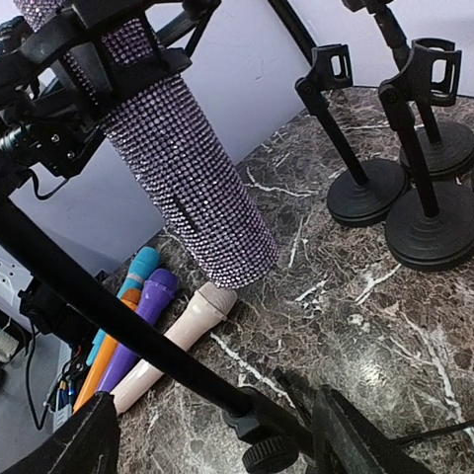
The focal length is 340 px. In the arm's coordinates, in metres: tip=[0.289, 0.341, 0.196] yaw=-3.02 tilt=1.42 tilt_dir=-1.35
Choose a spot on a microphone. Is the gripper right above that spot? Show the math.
Microphone: at (209, 305)
Where the gripper would land: (270, 440)
Error right in the picture ≈ -0.112 m
Error up in the picture ≈ 0.219 m
Picture right, in the arm's axes = (cos(yaw), sin(yaw)) = (cos(-3.02), sin(-3.02)) = (-0.993, -0.121)
Picture up, in the arm's axes = (-sin(yaw), cos(yaw)) = (0.121, -0.993)
Move = error right · picture right + error up · picture up = -0.112 · (-0.993, -0.121) + 0.219 · (0.121, -0.993) = (0.138, -0.204) m
New position = tip + move = (0.289, 0.341) + (0.138, -0.204) = (0.427, 0.137) m
Distance to move = √(0.138² + (-0.204)²) = 0.246 m
Lined up (within 0.02 m)? 0.246 ≥ 0.02, so no
